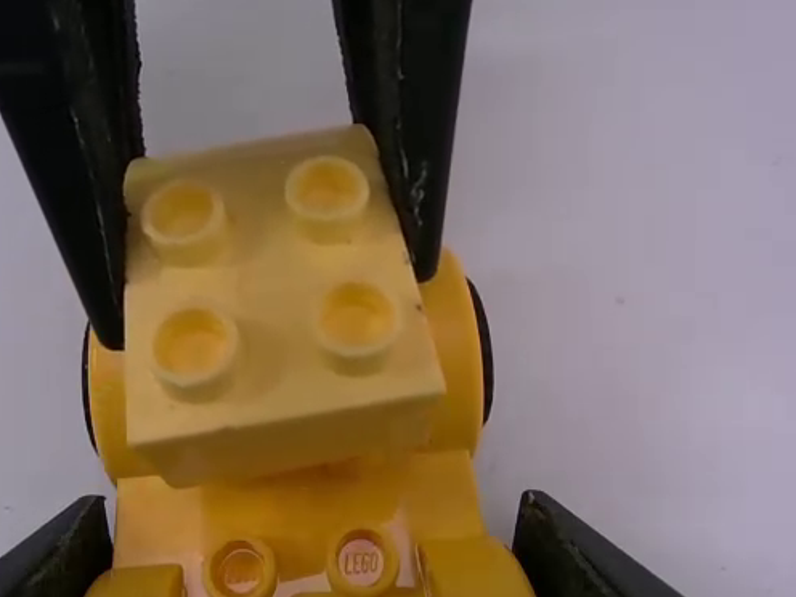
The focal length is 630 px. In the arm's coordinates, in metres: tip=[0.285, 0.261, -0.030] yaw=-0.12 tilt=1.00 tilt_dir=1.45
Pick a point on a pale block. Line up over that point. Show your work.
Pale block: pixel (278, 294)
Where the gripper would land: (316, 530)
Error right in the picture ≈ -0.003 m
Error up in the picture ≈ 0.020 m
Picture right, in the arm's axes = (cos(yaw), sin(yaw)) = (cos(-0.12), sin(-0.12)) = (0.993, -0.120)
Picture up, in the arm's axes = (-sin(yaw), cos(yaw)) = (0.120, 0.993)
Move = error right × picture right + error up × picture up = -0.003 × (0.993, -0.120) + 0.020 × (0.120, 0.993) = (-0.001, 0.020) m
Target = tip + move = (0.285, 0.261) + (-0.001, 0.020) = (0.284, 0.281) m
Length of the move = √((-0.001)² + 0.020²) = 0.02002 m
Lined up already (within 0.02 m)? 0.02002 ≥ 0.02, so no
